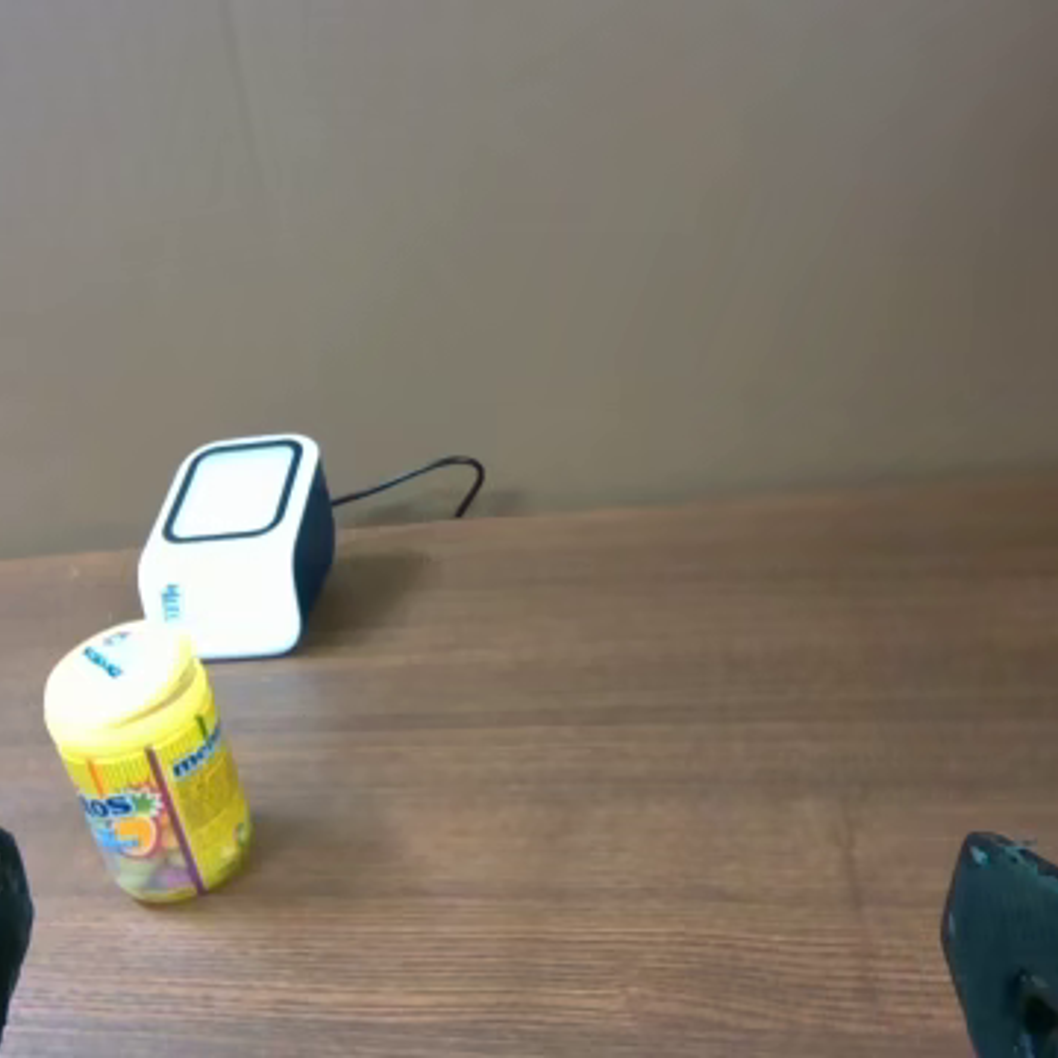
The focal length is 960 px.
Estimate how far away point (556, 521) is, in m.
0.621
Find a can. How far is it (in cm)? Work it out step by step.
Pixel: (133, 724)
Edges: (99, 636), (204, 888)
Size in the image = √((204 - 99)² + (888 - 636)²) = 273 px
Real size ≈ 10.2 cm
Distance from the camera = focal length × real size / size in the image = 960 × 10.2 / 273 = 35.9 cm
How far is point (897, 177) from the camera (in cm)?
53.3
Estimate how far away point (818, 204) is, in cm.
54.6
